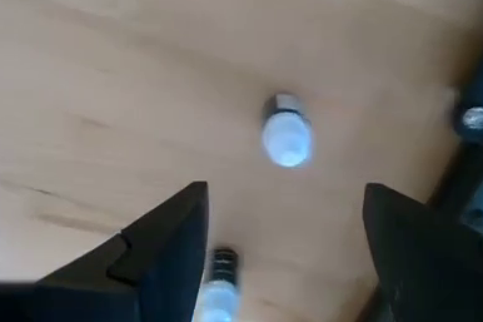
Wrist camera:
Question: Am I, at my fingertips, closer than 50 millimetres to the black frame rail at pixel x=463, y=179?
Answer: No.

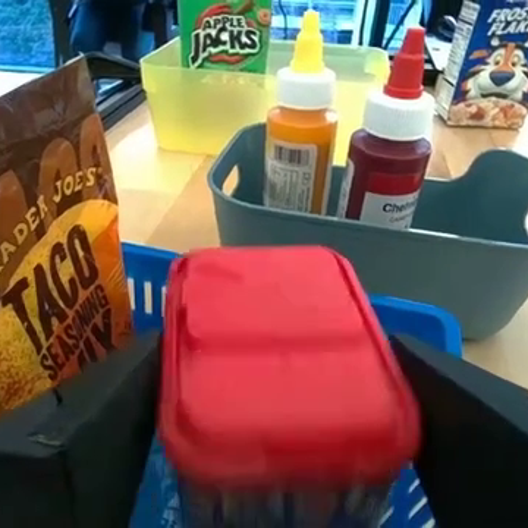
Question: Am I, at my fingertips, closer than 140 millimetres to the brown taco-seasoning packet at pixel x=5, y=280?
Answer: Yes.

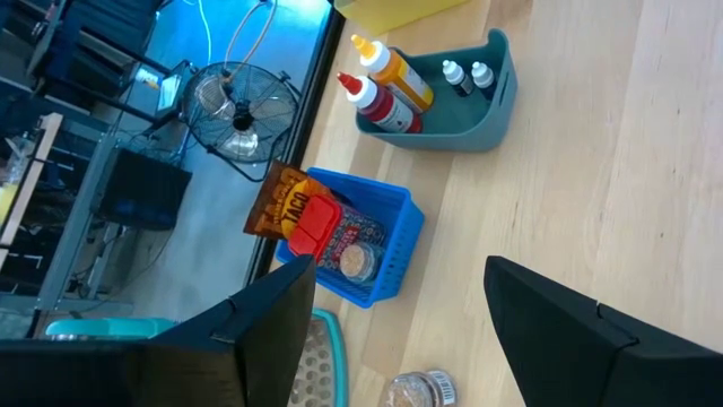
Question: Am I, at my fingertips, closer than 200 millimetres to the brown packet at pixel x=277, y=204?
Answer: No.

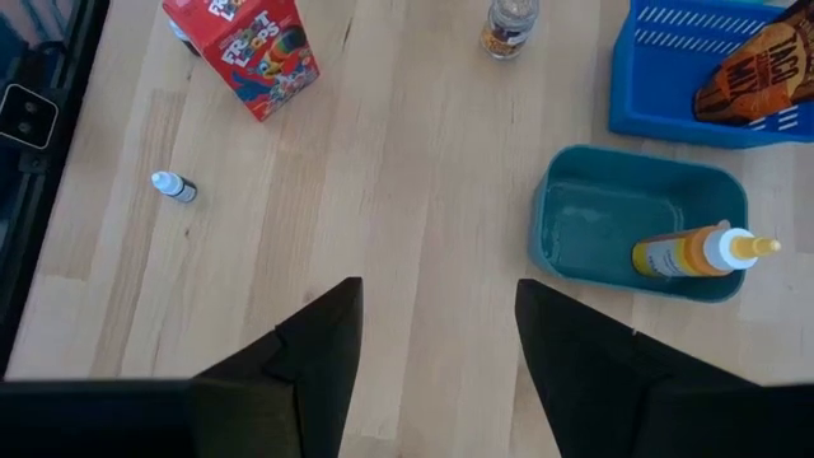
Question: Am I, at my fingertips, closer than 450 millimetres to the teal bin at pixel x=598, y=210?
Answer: Yes.

